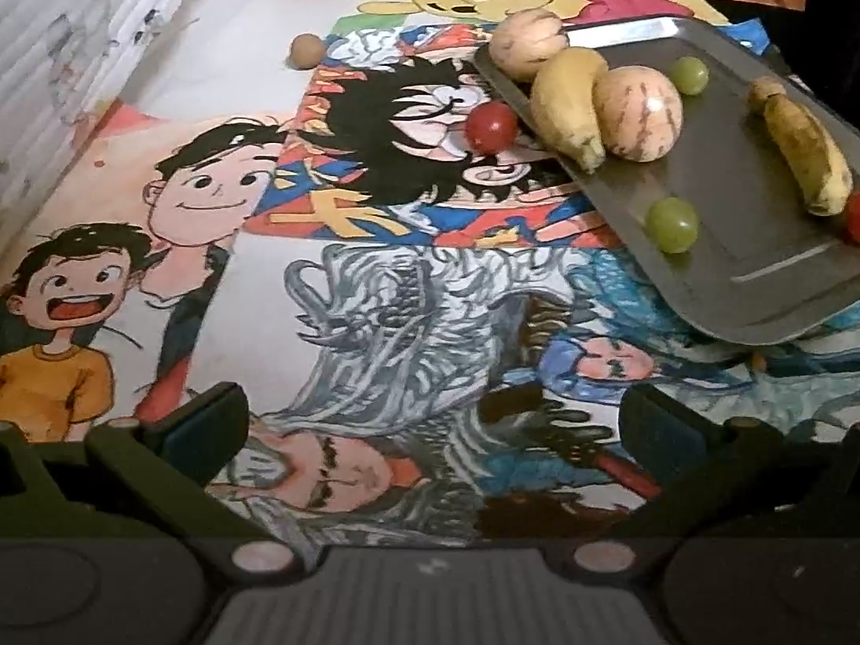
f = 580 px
Q: Which horizontal direction does the grey metal tray at (770,271) take toward the red tomato at (491,129) in this image, right or left?
A: left
Q: In the photo, compared with the red tomato at (491,129), is the grey metal tray at (770,271) down or up?
A: down
Q: In relation to the green grape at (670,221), is the red tomato at (491,129) right or left in the image?
A: left
